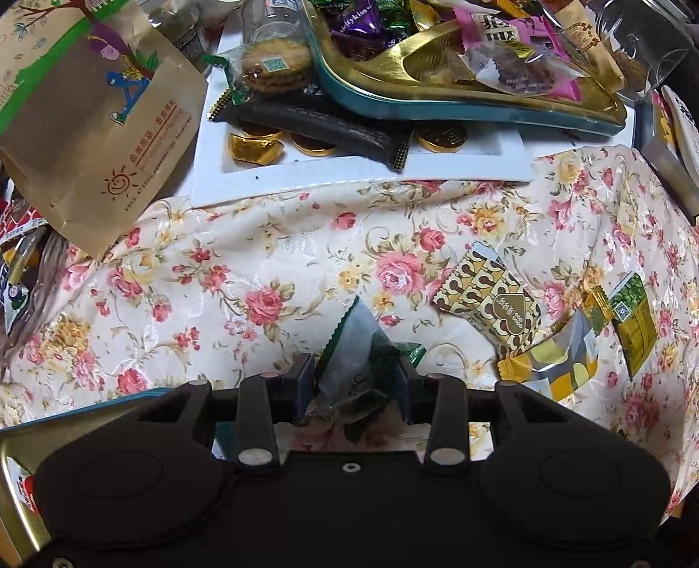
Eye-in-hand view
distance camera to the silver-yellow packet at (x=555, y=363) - 15.9 centimeters
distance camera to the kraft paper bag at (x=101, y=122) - 13.4 centimeters
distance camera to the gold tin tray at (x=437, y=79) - 15.9 centimeters
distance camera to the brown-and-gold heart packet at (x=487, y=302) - 17.0 centimeters
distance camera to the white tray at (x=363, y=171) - 18.6 centimeters
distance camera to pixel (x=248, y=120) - 19.1 centimeters
